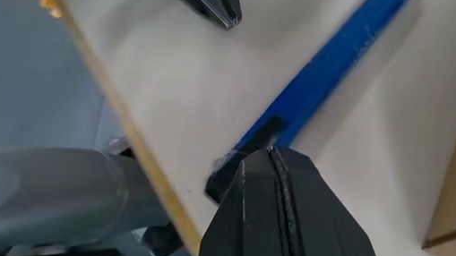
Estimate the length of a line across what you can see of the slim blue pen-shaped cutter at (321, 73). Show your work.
Actual span ≈ 1.4 cm
Opposite edges: (308, 62), (336, 86)
Span in pixels = √((336 − 308)² + (86 − 62)²) = 37 px
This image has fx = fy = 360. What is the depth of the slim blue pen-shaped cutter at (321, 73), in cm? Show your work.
Depth = focal length × actual span / span in pixels = 360 × 1.4 / 37 = 13.6 cm
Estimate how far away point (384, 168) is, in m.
0.13
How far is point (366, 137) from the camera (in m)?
0.14
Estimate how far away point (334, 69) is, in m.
0.14
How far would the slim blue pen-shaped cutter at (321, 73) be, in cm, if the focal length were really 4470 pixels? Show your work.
Depth = focal length × actual span / span in pixels = 4470 × 1.4 / 37 = 169.1 cm
